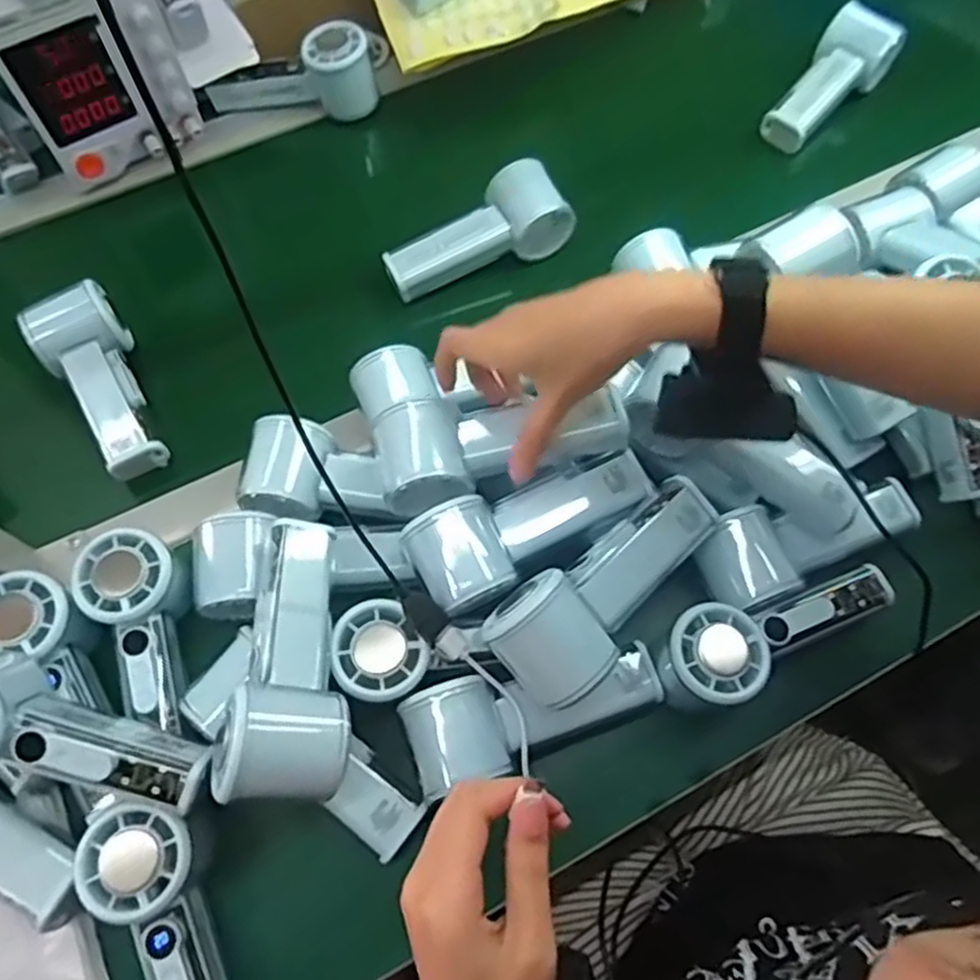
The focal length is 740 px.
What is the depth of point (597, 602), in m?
0.40
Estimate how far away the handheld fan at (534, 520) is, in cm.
45.5
